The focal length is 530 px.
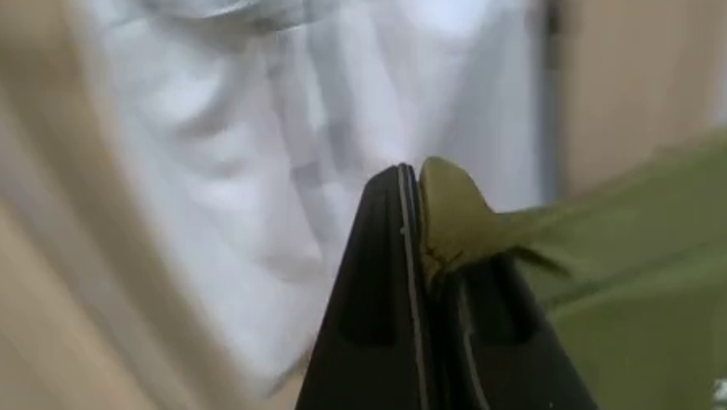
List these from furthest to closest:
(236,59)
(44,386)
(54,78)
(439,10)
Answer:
(44,386)
(54,78)
(236,59)
(439,10)

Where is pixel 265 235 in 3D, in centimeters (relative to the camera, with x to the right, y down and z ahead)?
(-10.1, 3.1, 55.4)

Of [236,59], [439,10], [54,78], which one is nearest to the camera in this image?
[439,10]

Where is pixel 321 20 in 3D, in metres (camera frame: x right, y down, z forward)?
(-0.031, -0.135, 0.390)

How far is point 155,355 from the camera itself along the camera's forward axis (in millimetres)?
815

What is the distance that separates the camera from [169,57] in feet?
1.570

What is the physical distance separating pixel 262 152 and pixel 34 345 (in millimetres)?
520

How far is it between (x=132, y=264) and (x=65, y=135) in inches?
7.91

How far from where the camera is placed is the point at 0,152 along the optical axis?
58.8 cm

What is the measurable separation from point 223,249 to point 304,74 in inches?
11.36

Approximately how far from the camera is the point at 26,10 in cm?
57.8

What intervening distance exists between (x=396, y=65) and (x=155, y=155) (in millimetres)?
316

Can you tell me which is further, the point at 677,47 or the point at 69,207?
the point at 677,47

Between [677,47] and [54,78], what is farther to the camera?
[677,47]

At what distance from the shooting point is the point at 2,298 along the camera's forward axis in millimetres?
713

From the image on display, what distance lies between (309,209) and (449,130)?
164 mm

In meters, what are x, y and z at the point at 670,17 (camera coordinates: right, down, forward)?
(0.539, -0.330, 0.917)

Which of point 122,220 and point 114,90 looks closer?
point 114,90

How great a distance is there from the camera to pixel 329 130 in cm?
44.0

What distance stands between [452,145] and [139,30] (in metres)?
0.292

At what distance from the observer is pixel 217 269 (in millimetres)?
652

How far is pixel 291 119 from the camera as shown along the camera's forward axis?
0.448 meters

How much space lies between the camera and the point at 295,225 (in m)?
0.521
